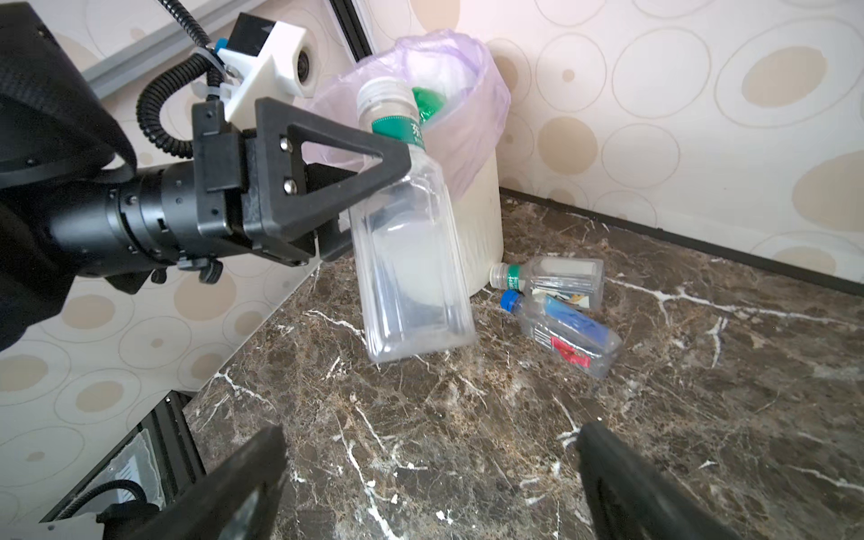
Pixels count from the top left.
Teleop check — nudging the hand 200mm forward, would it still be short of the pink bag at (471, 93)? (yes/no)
Yes.

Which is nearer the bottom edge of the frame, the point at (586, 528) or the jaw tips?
The point at (586, 528).

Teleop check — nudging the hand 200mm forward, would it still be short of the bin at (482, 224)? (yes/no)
Yes.

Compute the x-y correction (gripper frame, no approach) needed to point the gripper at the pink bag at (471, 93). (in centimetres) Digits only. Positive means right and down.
4.4, -9.6

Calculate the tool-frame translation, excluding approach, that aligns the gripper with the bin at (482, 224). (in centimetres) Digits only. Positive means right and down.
7.6, 5.5

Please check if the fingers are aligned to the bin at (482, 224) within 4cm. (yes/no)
No.

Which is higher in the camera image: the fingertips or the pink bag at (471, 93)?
The pink bag at (471, 93).

